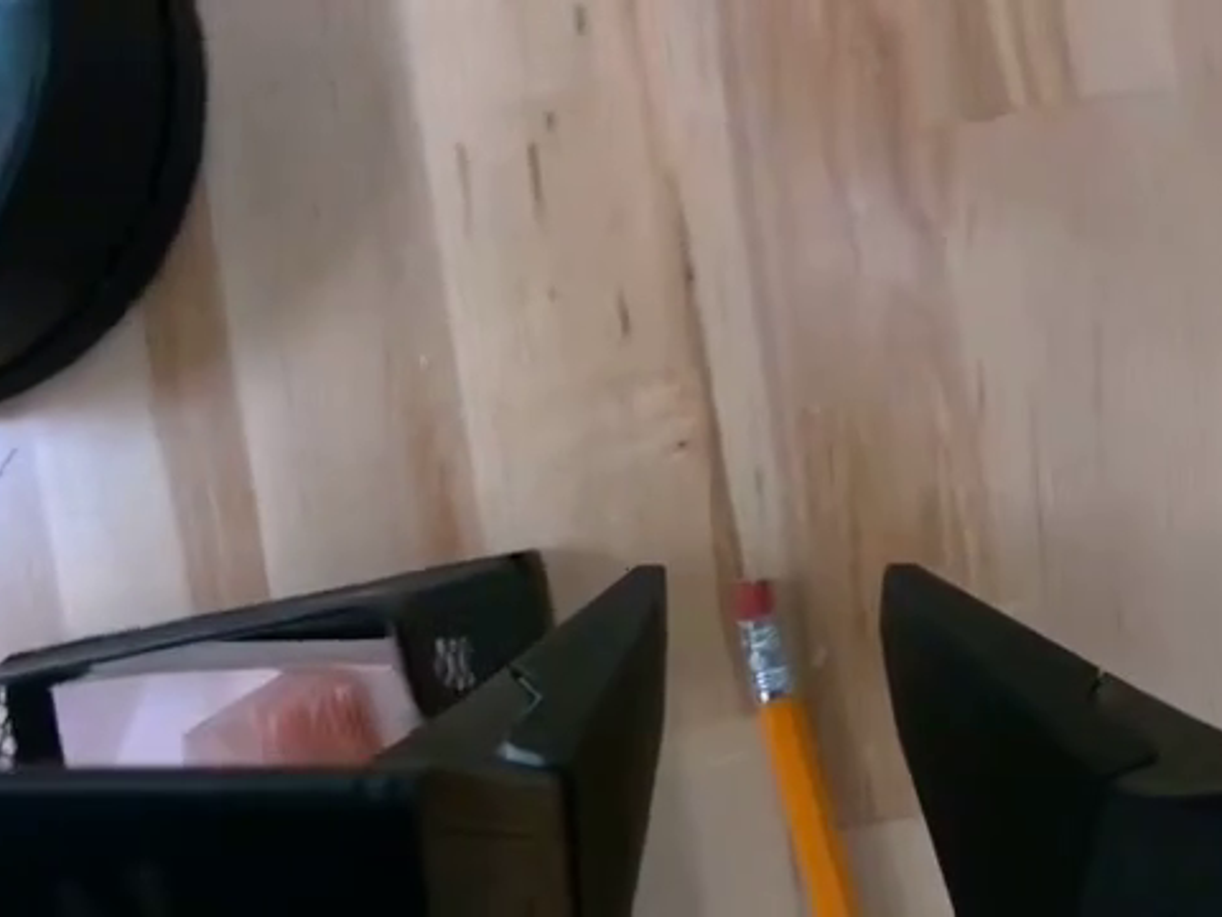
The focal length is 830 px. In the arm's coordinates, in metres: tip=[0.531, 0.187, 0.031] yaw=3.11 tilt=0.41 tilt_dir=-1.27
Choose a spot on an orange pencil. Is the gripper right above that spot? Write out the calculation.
Orange pencil: pixel (785, 760)
Spot straight below the gripper: (801, 583)
Offset right in the picture ~ -0.003 m
Offset up in the picture ~ -0.029 m
Picture right, in the arm's axes = (cos(yaw), sin(yaw)) = (cos(3.11), sin(3.11)) = (-1.000, 0.032)
Picture up, in the arm's axes = (-sin(yaw), cos(yaw)) = (-0.032, -1.000)
Move = offset right * picture right + offset up * picture up = -0.003 * (-1.000, 0.032) + (-0.029) * (-0.032, -1.000) = (0.004, 0.029) m
Target = tip + move = (0.531, 0.187) + (0.004, 0.029) = (0.535, 0.216) m
Length of the move = sqrt(0.004**2 + 0.029**2) = 0.029 m
Lined up (within 0.02 m)? 0.029 >= 0.02, so no
